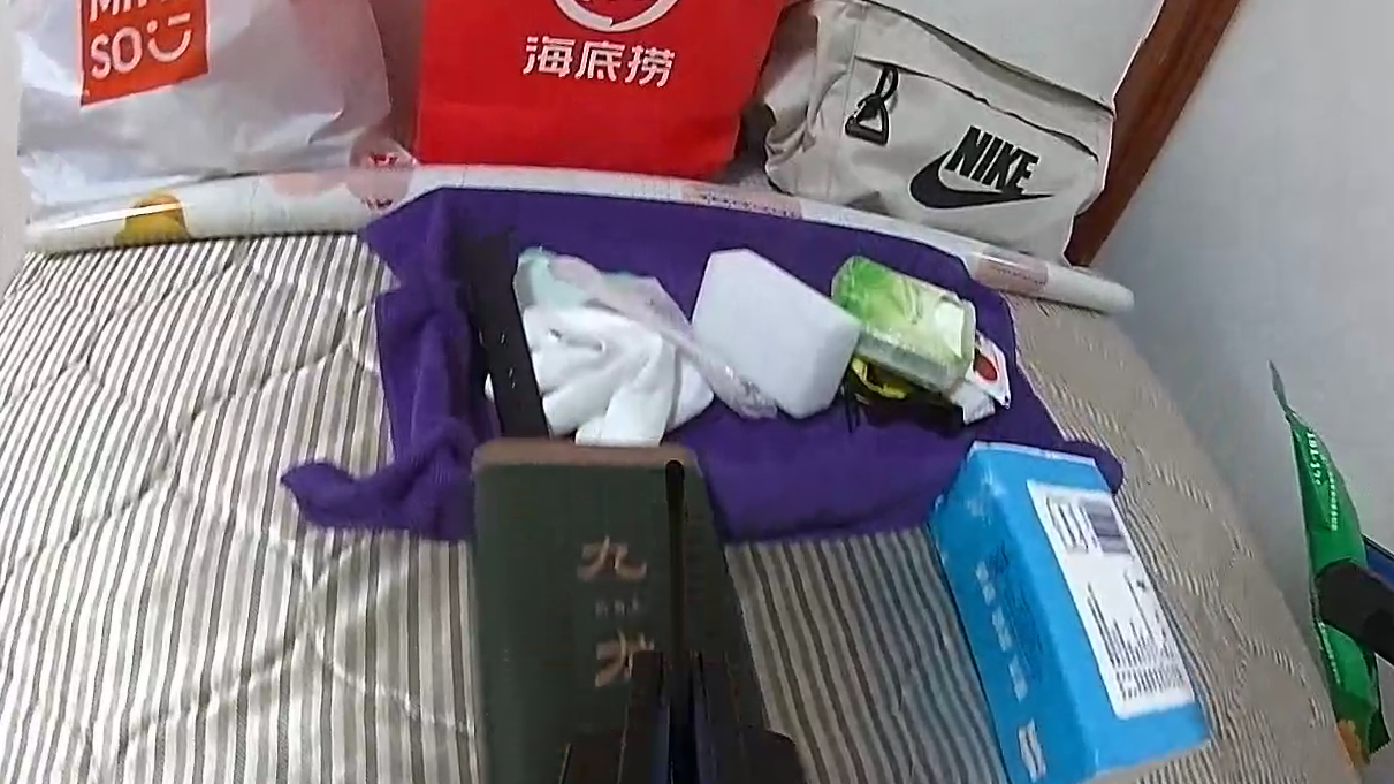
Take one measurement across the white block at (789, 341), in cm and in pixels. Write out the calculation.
True size ~ 8.5 cm
Endpoints: (705, 277), (841, 381)
Apparent size = sqrt((841 - 705)**2 + (381 - 277)**2) = 171 px
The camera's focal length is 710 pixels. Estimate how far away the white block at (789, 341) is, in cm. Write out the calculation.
Depth = focal length * true size / apparent size = 710 * 8.5 / 171 = 35.3 cm
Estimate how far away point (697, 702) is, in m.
0.10
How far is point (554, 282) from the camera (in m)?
0.29
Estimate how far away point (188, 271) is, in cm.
31.9
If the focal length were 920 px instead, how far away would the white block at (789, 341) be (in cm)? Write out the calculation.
Depth = focal length * true size / apparent size = 920 * 8.5 / 171 = 45.7 cm
